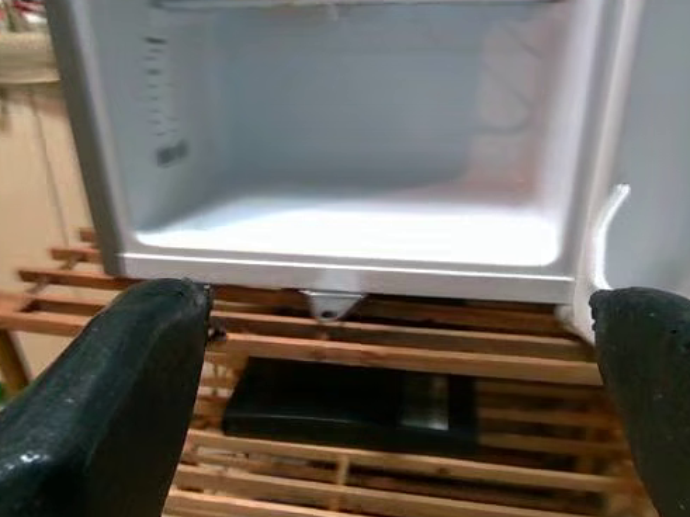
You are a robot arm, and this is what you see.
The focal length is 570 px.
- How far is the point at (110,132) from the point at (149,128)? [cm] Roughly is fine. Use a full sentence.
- The actual distance between the point at (110,132) and the point at (149,128) is close to 5 centimeters.
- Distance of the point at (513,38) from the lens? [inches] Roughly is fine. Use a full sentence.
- Seen from the camera, the point at (513,38) lies at a depth of 21 inches.
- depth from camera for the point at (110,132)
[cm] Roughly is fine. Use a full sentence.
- In this image, the depth of the point at (110,132) is roughly 45 centimeters.
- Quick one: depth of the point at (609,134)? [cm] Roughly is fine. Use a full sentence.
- From the lens, the point at (609,134) is about 32 centimeters away.
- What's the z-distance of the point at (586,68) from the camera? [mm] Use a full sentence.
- The range from the camera to the point at (586,68) is 386 millimeters.
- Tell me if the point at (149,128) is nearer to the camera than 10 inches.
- No.
